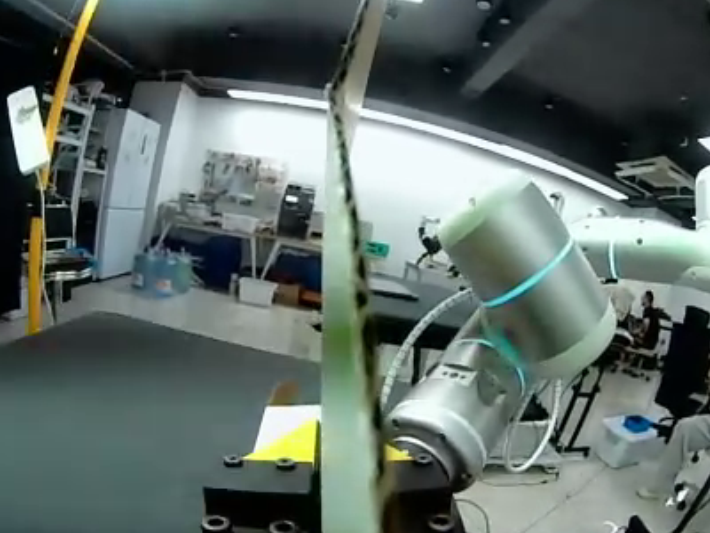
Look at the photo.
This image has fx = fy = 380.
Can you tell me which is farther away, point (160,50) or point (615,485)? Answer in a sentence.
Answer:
The farther one is point (160,50).
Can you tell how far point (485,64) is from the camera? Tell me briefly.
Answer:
About 3.29 meters from the camera.
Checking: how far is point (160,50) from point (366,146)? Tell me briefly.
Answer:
Somewhere around 3.24 meters.
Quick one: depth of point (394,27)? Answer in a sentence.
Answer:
It's roughly 3.48 meters from the lens.
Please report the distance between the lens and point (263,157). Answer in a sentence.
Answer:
The camera is 4.81 meters from point (263,157).
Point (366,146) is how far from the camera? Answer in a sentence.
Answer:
That's 4.83 meters.
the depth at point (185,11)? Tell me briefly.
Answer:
Close to 3.21 meters.
